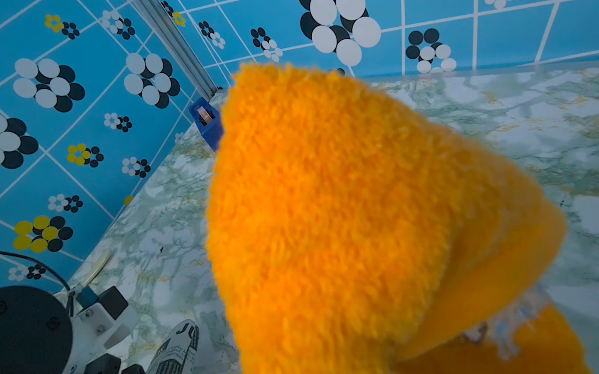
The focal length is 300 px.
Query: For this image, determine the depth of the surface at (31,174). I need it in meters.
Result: It's roughly 0.586 meters from the lens.
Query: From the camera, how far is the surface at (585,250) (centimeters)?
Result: Roughly 30.4 centimeters.
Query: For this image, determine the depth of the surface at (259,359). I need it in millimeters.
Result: The surface at (259,359) sits about 58 millimeters away.
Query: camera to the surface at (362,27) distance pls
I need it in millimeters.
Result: That's 562 millimeters.
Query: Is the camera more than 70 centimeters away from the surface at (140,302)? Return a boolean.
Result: False
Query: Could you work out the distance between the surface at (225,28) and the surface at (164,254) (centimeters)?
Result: Estimated: 50.2 centimeters.
